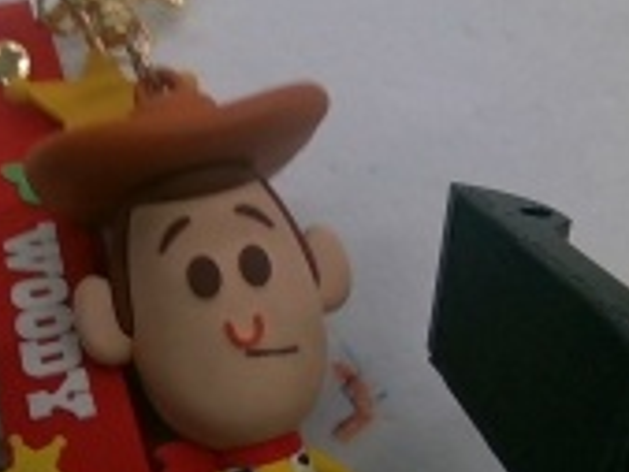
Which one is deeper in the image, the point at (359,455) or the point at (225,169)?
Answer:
Looks like the point at (359,455).
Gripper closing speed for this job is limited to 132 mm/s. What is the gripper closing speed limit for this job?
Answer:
The gripper closing speed limit is 132 mm/s.
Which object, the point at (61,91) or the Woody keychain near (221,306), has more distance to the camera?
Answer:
The point at (61,91) is farther.
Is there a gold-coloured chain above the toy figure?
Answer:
Yes, there is a gold-coloured chain.
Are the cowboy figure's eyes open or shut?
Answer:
The figure's eyes are open.
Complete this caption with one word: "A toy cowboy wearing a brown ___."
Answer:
Hat
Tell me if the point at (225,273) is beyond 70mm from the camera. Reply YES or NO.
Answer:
YES
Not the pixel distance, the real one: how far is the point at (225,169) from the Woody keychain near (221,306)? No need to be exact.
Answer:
Looks like 16mm.
